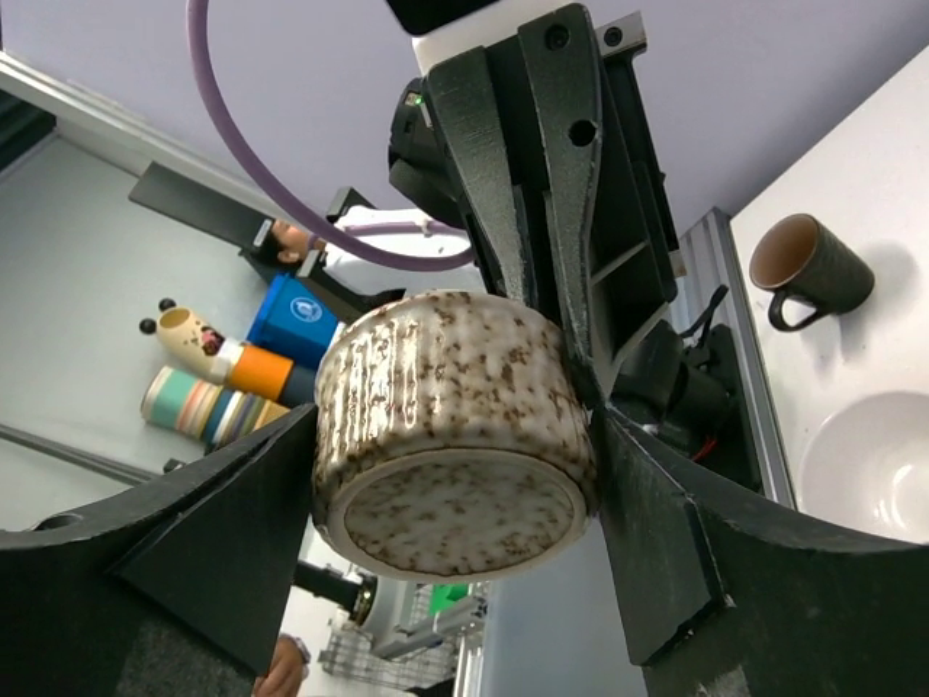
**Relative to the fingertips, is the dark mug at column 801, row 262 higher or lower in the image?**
higher

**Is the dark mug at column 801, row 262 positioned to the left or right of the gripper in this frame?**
right

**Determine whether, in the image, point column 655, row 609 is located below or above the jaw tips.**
below

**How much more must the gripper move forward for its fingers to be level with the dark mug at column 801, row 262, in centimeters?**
26.6

